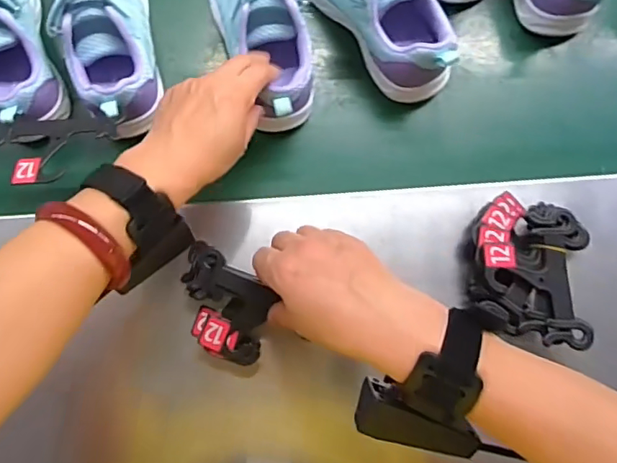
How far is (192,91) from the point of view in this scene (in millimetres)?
358

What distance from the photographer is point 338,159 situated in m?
0.490

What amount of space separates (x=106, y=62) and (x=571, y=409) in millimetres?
419

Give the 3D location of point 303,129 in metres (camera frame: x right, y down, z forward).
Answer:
(-0.007, -0.098, 0.489)

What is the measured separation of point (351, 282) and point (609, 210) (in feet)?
0.955

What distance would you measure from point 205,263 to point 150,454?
0.643 ft

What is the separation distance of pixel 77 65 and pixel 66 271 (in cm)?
22.1

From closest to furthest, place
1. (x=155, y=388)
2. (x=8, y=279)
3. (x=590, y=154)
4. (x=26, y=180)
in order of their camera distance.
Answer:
(x=8, y=279), (x=26, y=180), (x=155, y=388), (x=590, y=154)

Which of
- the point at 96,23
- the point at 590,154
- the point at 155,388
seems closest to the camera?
the point at 96,23

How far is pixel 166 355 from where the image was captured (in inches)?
19.42

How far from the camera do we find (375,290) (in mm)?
336

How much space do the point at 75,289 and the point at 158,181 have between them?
0.279 ft

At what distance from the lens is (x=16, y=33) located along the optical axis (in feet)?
1.320

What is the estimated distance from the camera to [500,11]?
528 millimetres

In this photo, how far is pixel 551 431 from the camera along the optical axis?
313mm

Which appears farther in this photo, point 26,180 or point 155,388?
point 155,388

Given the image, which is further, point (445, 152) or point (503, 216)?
point (445, 152)

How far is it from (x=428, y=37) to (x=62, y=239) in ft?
1.174

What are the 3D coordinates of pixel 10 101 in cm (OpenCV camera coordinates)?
(-24.2, -10.5, 38.9)

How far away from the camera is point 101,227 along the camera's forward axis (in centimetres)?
30.6

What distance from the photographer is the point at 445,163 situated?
1.680 ft

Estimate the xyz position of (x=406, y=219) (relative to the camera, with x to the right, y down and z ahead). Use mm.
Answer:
(80, -12, 460)

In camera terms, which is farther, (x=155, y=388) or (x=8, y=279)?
(x=155, y=388)
